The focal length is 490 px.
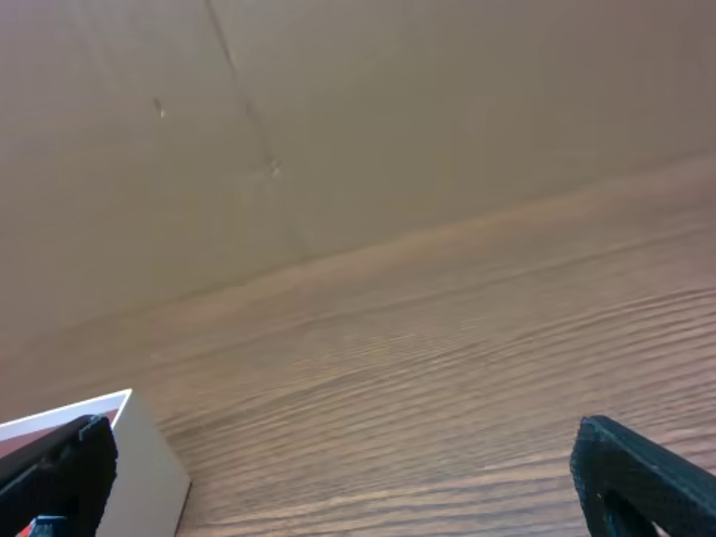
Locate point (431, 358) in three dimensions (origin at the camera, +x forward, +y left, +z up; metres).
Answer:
(0.401, -0.060, -0.074)

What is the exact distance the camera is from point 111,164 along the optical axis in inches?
23.06

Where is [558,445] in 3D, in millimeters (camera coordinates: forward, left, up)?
(297, -121, -107)

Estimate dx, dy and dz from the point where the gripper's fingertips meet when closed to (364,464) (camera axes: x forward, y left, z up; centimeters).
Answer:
(23.1, -0.8, -9.7)

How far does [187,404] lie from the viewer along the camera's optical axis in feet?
1.455

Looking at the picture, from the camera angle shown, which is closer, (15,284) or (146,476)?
(146,476)

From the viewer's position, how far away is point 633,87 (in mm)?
551

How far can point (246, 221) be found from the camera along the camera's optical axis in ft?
2.029

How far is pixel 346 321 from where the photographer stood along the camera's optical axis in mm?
493

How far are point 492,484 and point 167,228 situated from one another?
50.3 centimetres

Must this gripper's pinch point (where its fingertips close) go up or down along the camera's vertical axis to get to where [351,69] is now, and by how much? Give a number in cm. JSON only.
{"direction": "up", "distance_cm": 25.8}

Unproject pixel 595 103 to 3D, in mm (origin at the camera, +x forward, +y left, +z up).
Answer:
(558, -270, 188)

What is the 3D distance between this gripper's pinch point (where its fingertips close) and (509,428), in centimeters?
25.4

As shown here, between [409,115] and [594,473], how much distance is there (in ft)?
1.705

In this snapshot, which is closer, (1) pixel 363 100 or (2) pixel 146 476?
(2) pixel 146 476

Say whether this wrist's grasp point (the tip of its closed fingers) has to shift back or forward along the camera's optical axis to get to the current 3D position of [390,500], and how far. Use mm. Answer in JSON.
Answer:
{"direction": "forward", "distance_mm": 201}

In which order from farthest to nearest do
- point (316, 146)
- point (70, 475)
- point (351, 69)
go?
point (316, 146) > point (351, 69) > point (70, 475)

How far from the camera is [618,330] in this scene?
14.46 inches

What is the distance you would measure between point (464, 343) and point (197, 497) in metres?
0.236

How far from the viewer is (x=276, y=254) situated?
0.638m

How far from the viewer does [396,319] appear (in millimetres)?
469

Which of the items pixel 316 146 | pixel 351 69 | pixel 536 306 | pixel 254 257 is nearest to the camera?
pixel 536 306

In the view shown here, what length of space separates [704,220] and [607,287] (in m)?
0.137

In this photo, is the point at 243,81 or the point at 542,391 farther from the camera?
the point at 243,81

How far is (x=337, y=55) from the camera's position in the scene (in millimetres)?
534

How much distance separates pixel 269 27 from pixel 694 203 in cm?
47.7

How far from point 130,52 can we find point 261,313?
33.1cm
